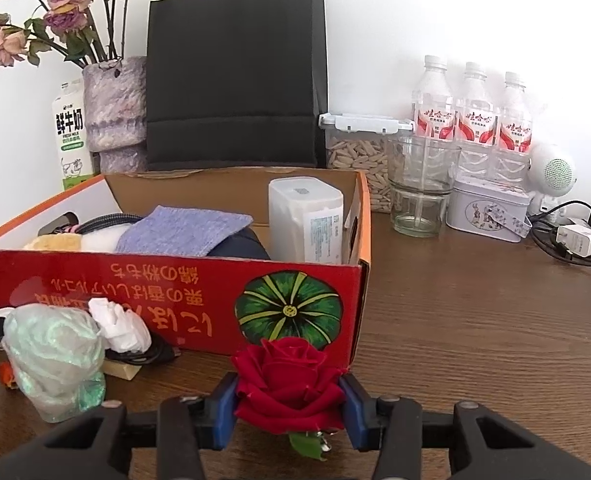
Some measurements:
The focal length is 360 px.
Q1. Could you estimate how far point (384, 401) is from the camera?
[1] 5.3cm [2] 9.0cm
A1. [2]

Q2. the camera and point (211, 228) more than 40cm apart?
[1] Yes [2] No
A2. [2]

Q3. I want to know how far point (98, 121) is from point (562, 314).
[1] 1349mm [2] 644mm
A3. [2]

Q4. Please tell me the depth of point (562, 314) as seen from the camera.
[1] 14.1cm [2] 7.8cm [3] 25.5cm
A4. [3]

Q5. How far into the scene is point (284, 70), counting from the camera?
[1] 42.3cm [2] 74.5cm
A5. [1]

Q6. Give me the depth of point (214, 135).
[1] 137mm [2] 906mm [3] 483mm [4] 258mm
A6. [3]

